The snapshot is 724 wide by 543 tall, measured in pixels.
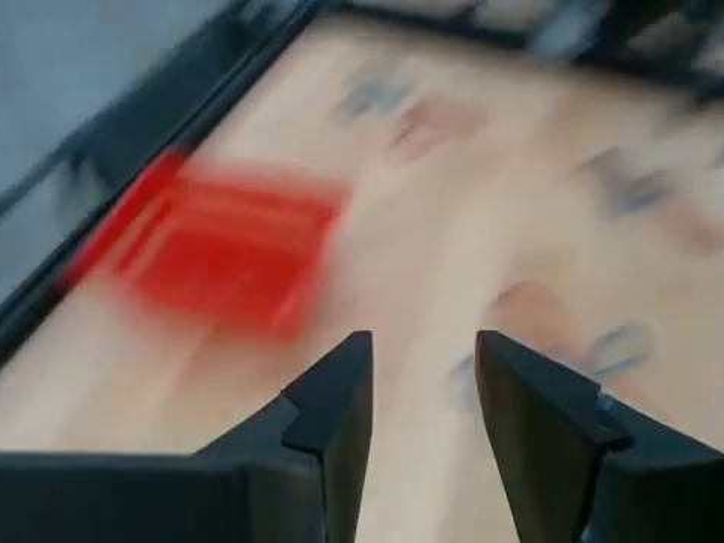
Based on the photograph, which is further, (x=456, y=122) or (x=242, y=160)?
(x=456, y=122)

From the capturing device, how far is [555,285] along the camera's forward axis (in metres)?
0.373

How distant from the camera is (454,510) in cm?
27.7

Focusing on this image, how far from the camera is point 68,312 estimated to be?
0.354 meters

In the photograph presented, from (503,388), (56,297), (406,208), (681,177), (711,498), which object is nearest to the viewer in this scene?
(711,498)

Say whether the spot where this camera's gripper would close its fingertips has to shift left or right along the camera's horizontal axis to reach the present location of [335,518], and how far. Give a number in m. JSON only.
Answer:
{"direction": "left", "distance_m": 0.018}

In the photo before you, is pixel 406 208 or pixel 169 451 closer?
pixel 169 451

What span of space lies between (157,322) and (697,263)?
42.4 cm

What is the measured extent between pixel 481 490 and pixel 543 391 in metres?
0.241

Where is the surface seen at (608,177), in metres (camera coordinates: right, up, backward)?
(0.231, 0.088, -0.447)

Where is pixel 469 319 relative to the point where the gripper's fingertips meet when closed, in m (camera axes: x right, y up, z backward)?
(0.065, -0.014, -0.245)

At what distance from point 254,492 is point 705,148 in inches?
22.89

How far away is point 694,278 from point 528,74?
11.61 inches

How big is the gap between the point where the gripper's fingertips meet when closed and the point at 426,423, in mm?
215

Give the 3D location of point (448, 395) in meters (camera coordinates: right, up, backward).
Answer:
(0.057, -0.082, -0.318)

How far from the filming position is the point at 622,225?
0.412 m

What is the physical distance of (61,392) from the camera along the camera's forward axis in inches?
12.50

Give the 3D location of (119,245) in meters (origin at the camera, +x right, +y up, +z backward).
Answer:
(-0.166, 0.018, -0.342)

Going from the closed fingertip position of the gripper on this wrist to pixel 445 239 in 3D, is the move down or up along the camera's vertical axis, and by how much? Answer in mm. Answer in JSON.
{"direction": "up", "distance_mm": 47}

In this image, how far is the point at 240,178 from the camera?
1.235 feet

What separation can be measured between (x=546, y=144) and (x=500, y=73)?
0.126 metres

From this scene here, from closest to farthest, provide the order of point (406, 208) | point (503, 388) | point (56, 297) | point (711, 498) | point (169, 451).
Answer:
point (711, 498), point (503, 388), point (169, 451), point (56, 297), point (406, 208)

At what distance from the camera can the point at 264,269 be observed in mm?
376

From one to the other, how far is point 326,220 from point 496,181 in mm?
174

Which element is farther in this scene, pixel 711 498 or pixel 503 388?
pixel 503 388

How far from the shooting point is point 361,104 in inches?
19.91

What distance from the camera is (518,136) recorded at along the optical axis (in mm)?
480
